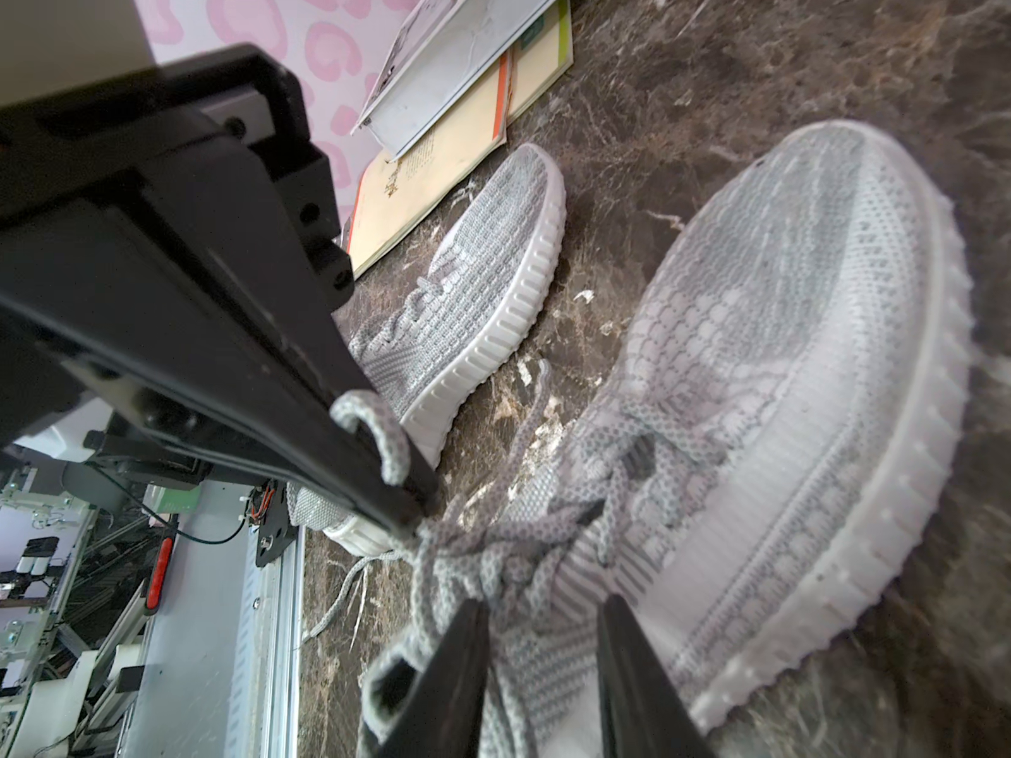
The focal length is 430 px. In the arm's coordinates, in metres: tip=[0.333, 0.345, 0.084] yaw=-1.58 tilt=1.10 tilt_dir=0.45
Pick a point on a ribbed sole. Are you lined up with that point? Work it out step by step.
Ribbed sole: pixel (862, 561)
Where the gripper would land if lowered straight down: (565, 622)
Gap right in the image ≈ 0.058 m
Gap up in the image ≈ 0.012 m
Image right, in the arm's axes = (cos(yaw), sin(yaw)) = (cos(-1.58), sin(-1.58)) = (-0.009, -1.000)
Image up, in the arm's axes = (-sin(yaw), cos(yaw)) = (1.000, -0.009)
Move = gap right × image right + gap up × image up = 0.058 × (-0.009, -1.000) + 0.012 × (1.000, -0.009) = (0.011, -0.058) m
Target = tip + move = (0.333, 0.345) + (0.011, -0.058) = (0.344, 0.287) m
Distance to move = √(0.011² + (-0.058)²) = 0.059 m
Lined up (within 0.02 m)? 0.059 ≥ 0.02, so no
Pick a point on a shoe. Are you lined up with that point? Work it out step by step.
Shoe: pixel (470, 311)
Where the gripper would land if lowered straight down: (565, 622)
Gap right in the image ≈ -0.079 m
Gap up in the image ≈ 0.134 m
Image right, in the arm's axes = (cos(yaw), sin(yaw)) = (cos(-1.58), sin(-1.58)) = (-0.009, -1.000)
Image up, in the arm's axes = (-sin(yaw), cos(yaw)) = (1.000, -0.009)
Move = gap right × image right + gap up × image up = -0.079 × (-0.009, -1.000) + 0.134 × (1.000, -0.009) = (0.135, 0.078) m
Target = tip + move = (0.333, 0.345) + (0.135, 0.078) = (0.468, 0.423) m
Distance to move = √(0.135² + 0.078²) = 0.156 m
Lined up (within 0.02 m)? 0.156 ≥ 0.02, so no
